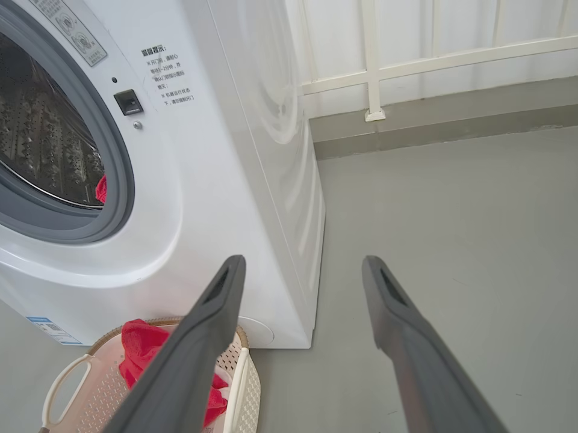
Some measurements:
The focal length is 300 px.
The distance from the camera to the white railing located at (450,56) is 106.5 centimetres.
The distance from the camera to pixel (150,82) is 26.7 centimetres.
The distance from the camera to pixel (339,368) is 49.8 centimetres.
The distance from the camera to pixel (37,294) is 53.3 centimetres.
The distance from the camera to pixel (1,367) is 70.1 centimetres.
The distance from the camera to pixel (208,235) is 37.1 centimetres.
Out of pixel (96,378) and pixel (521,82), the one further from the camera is pixel (521,82).
